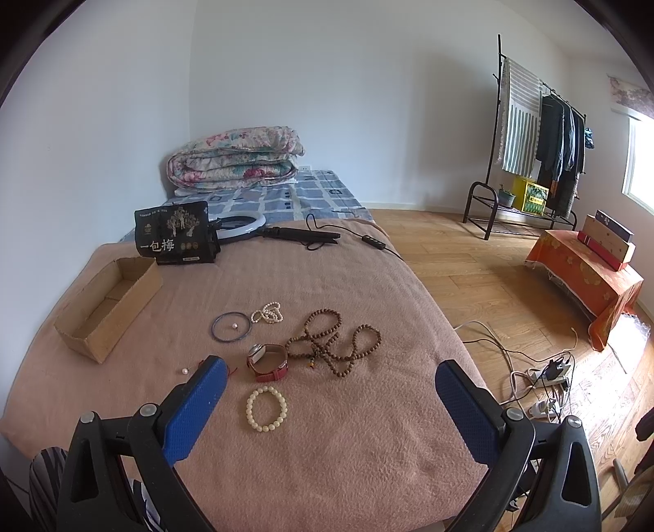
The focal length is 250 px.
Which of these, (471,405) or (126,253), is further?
(126,253)

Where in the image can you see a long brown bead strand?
[330, 339]

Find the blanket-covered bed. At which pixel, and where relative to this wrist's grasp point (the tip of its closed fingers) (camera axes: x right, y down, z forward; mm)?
(368, 470), offset (44, 172, 95)

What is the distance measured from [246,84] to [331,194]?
1084mm

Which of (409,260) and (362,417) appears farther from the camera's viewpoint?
(409,260)

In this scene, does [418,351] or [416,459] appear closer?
[416,459]

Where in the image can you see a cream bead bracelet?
(265, 410)

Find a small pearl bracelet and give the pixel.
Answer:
[267, 313]

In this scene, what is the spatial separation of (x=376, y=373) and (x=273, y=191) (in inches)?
41.69

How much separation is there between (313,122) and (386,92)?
0.59 m

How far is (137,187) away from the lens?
84.1cm

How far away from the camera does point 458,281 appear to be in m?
1.13

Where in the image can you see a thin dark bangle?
(230, 326)

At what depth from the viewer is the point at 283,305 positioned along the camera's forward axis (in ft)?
1.48

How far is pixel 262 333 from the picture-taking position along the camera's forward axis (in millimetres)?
393

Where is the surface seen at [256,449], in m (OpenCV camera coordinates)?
(-0.084, 0.192, 0.239)

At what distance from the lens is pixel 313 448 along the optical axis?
246 mm

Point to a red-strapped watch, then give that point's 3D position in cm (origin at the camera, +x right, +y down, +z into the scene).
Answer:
(267, 362), at (-8.8, 11.4, 34.9)

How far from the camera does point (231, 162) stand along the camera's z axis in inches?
44.77

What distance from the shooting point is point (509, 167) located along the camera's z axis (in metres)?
1.38

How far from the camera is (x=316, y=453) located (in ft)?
0.79

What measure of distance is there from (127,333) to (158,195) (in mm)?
1042

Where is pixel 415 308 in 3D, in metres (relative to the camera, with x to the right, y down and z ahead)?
(0.164, 0.045, 0.455)
